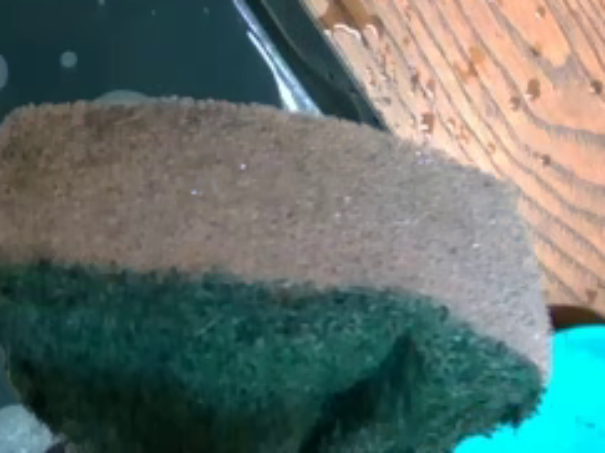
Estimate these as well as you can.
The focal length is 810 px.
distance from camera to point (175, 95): 11 inches
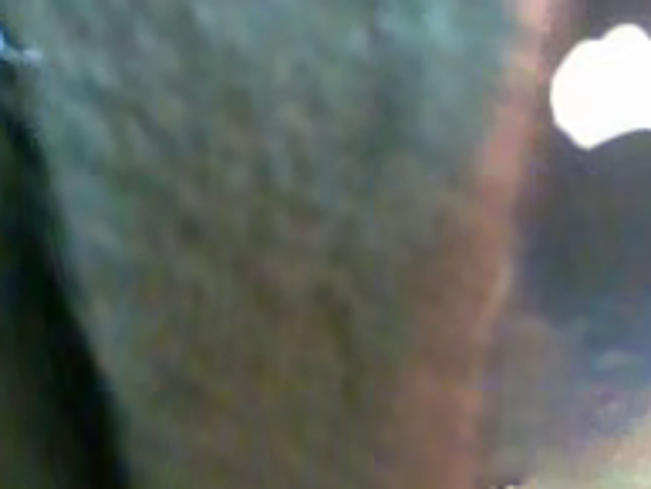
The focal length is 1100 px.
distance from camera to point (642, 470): 3 inches
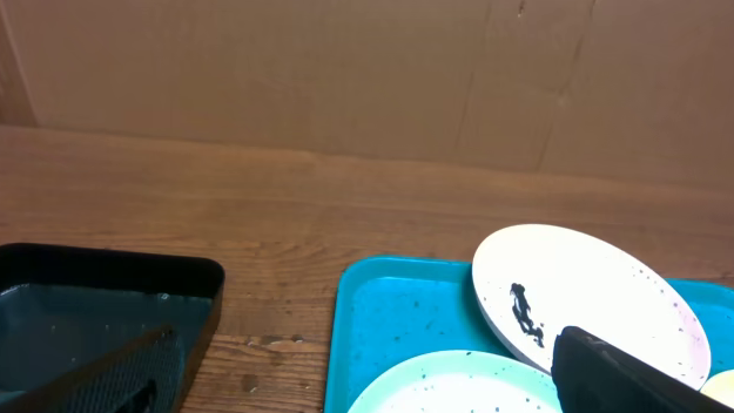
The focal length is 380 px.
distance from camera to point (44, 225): 15 inches
